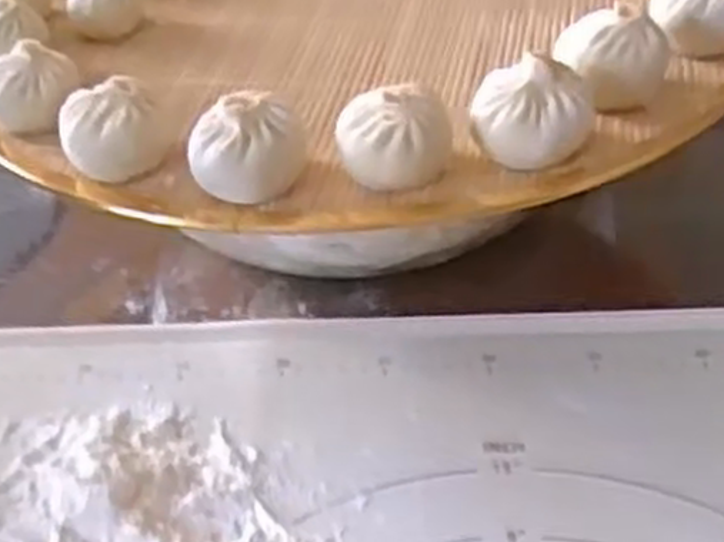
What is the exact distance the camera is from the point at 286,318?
1.910ft

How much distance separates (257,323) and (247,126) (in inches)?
6.61

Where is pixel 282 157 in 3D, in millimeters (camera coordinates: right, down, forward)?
(-31, -43, 439)

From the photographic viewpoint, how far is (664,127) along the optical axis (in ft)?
1.569

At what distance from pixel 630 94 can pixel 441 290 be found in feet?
0.506

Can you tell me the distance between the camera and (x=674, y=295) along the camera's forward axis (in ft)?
1.902

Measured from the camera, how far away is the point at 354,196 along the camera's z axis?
45.0 cm

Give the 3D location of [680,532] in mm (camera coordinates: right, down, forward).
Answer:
(127, 105, 457)

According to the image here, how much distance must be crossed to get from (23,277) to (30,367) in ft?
0.278

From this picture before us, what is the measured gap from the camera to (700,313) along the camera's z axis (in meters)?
0.569

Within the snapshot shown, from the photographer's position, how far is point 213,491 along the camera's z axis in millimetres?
483

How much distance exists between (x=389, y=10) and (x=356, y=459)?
22.9cm

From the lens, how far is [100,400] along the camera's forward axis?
21.07 inches

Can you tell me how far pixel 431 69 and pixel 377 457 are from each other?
180mm

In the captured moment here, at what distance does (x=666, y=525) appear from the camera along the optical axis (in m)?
0.460

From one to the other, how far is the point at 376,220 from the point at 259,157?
0.180ft

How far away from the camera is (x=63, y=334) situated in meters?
0.582

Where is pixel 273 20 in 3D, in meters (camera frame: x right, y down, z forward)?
(-0.045, -0.125, 0.575)
